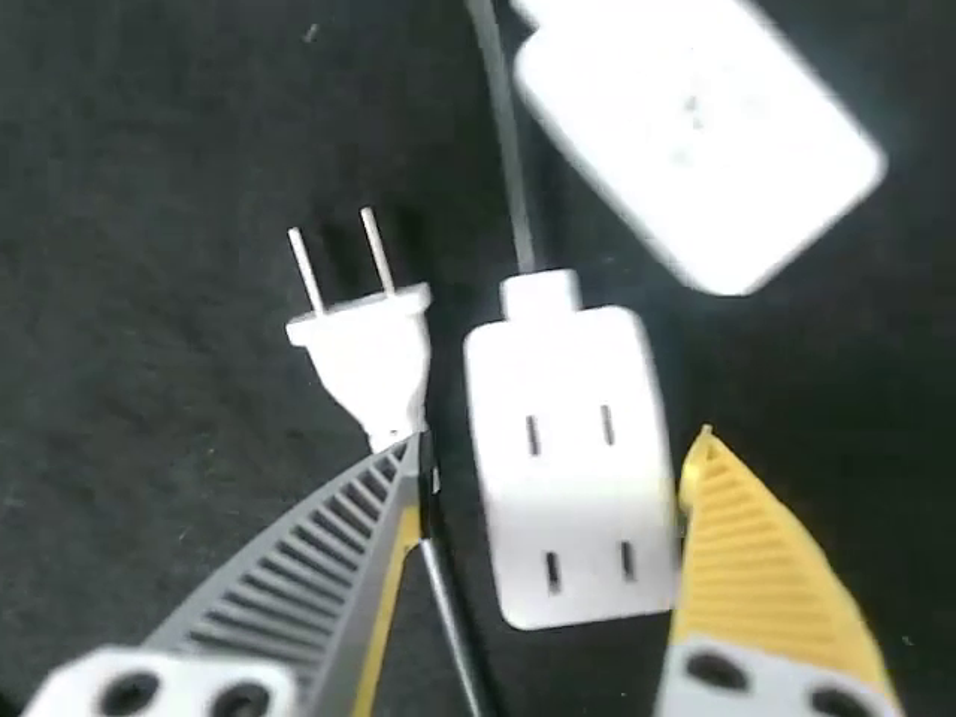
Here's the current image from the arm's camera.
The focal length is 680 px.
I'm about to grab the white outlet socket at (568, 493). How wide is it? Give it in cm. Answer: 3.1 cm.
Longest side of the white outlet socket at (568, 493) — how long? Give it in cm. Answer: 5.7 cm.
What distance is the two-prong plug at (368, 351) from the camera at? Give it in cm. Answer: 11.9 cm.
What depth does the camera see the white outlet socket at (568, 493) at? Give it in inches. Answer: 4.2 in.
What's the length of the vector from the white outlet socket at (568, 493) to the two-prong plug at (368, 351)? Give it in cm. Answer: 4.2 cm.
